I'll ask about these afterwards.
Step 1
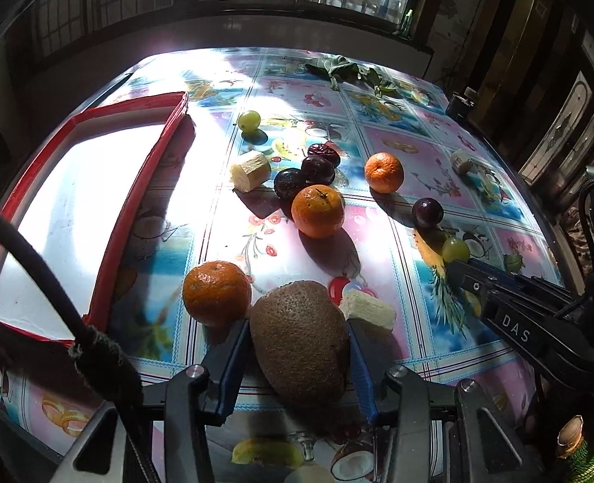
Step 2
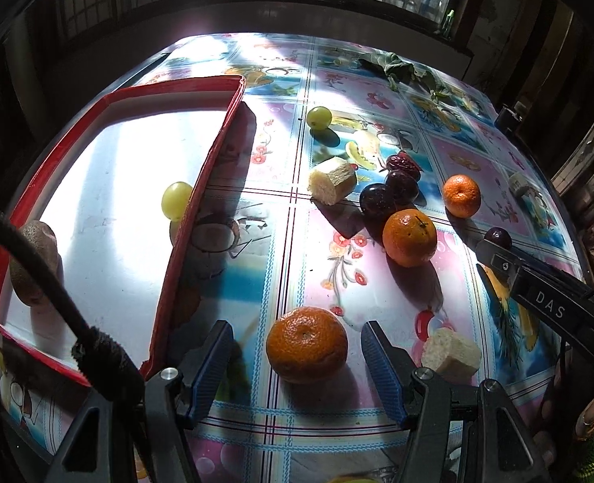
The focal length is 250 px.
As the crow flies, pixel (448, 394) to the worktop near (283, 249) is 0.12 m.
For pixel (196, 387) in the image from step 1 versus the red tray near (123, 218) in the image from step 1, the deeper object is the red tray near (123, 218) in the image from step 1.
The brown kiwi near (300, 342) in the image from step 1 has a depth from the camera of 0.10 m.
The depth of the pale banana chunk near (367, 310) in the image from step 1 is 0.12 m.
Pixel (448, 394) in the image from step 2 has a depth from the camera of 0.06 m.
